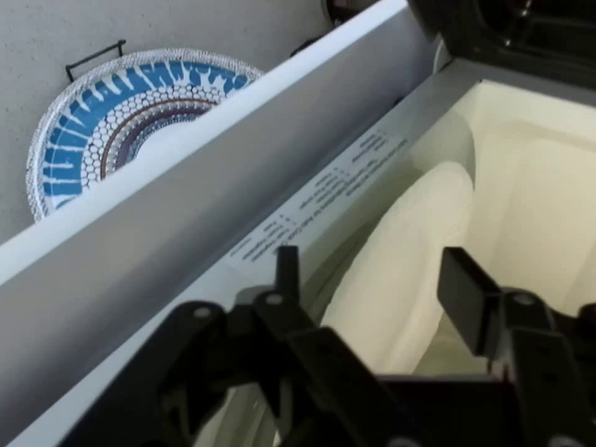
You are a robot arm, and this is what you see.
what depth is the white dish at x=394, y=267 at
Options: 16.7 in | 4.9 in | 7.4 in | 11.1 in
11.1 in

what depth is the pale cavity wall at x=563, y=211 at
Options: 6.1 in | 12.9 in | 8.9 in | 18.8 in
12.9 in

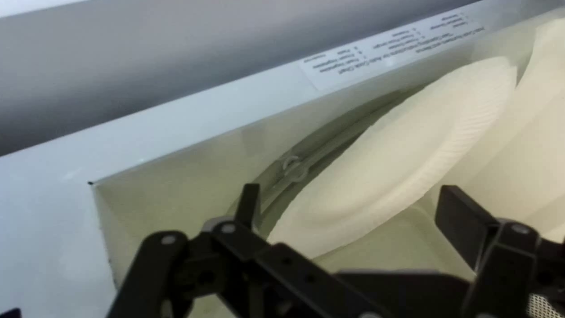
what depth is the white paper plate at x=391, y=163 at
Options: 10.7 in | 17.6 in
10.7 in

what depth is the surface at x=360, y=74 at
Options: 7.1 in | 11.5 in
7.1 in

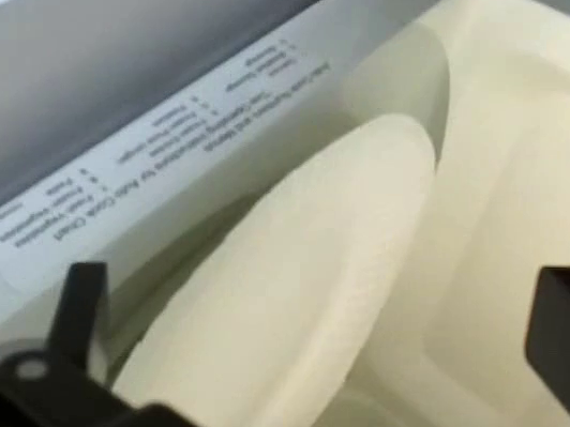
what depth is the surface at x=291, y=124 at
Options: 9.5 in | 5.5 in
9.5 in

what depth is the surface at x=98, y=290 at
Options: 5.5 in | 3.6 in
5.5 in

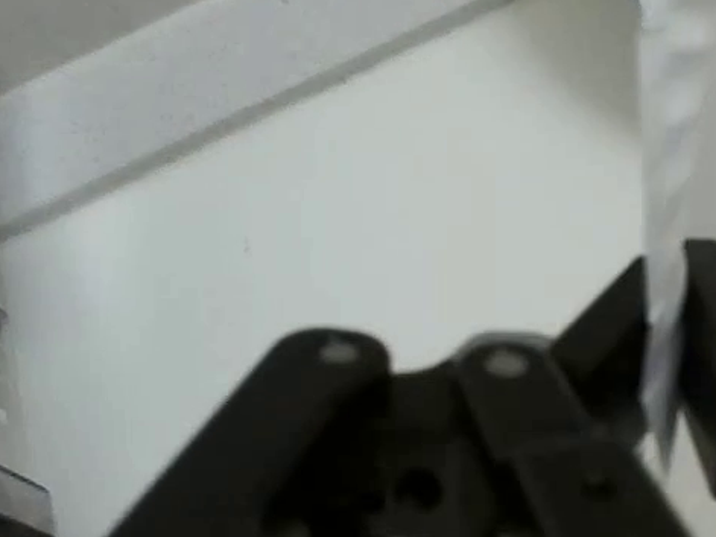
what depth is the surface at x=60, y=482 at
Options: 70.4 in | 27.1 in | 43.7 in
27.1 in

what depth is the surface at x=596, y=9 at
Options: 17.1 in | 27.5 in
27.5 in

